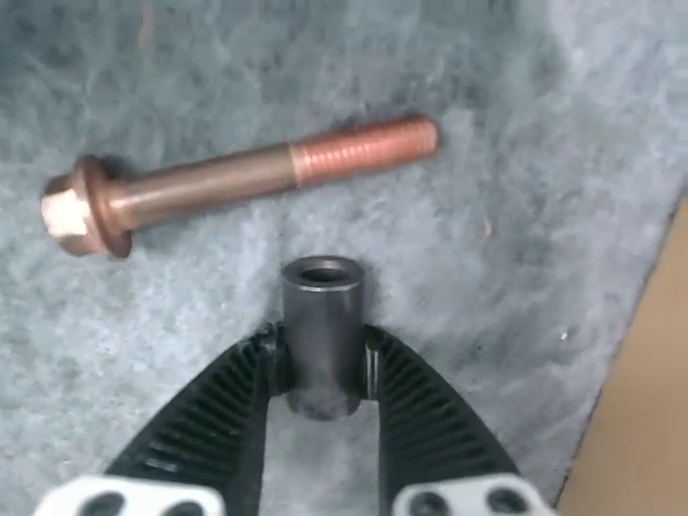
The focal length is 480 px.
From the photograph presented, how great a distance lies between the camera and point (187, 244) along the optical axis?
106mm

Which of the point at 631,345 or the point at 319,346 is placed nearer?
the point at 319,346

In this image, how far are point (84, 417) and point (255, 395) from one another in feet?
0.165

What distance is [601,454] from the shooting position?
13.5 cm

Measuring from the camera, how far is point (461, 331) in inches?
4.93

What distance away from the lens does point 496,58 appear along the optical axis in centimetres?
10.3

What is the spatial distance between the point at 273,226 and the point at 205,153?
0.021 meters

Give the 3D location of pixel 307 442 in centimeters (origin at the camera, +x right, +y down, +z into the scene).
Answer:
(-1.2, 4.9, 12.9)

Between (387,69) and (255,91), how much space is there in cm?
2.7

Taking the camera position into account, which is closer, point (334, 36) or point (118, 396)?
point (334, 36)

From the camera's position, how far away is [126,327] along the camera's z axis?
111mm

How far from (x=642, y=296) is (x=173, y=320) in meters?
0.116

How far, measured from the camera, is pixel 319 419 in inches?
4.41

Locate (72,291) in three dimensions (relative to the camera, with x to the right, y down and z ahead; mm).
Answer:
(-62, 7, 106)

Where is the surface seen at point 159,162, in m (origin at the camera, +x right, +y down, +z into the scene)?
(-0.040, -0.020, 0.100)

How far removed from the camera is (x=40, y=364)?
11.1cm

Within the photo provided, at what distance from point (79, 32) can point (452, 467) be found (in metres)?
0.103

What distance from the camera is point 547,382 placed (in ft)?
0.443

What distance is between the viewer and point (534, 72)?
105mm

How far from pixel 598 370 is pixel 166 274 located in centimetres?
11.7

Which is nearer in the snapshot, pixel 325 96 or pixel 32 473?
pixel 325 96
